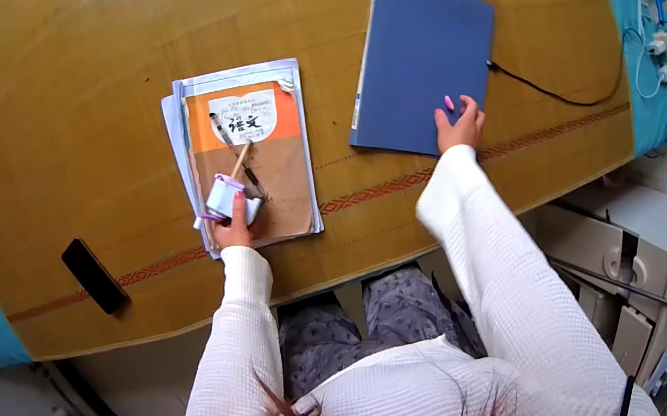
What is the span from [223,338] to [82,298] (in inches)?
17.61

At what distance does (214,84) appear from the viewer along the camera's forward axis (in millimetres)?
481

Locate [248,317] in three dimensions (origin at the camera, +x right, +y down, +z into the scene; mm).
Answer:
(-109, 139, 401)

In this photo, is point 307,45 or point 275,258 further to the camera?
point 275,258

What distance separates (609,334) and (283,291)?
1.361 m

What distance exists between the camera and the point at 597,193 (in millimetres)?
1032

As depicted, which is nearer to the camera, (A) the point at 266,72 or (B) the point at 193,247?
(A) the point at 266,72

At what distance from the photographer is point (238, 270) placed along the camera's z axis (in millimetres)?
430

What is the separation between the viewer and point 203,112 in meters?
0.486

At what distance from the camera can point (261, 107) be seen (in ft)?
1.642

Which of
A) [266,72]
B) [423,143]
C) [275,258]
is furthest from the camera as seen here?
[275,258]

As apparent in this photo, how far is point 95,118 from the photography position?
469mm

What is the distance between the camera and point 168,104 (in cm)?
47.9

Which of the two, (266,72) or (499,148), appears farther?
(499,148)

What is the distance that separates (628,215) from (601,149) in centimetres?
50.9

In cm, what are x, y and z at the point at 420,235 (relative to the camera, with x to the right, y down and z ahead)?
(16.0, 5.2, 60.2)

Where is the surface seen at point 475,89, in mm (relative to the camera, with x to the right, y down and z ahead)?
(252, -212, 532)

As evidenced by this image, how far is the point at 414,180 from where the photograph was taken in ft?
1.899

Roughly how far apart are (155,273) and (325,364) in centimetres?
36.2

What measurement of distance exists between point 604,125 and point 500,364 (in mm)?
717

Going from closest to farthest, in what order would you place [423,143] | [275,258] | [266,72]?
[266,72]
[423,143]
[275,258]

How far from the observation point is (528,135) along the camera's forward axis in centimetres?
58.2

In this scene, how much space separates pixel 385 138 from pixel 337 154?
0.085 meters
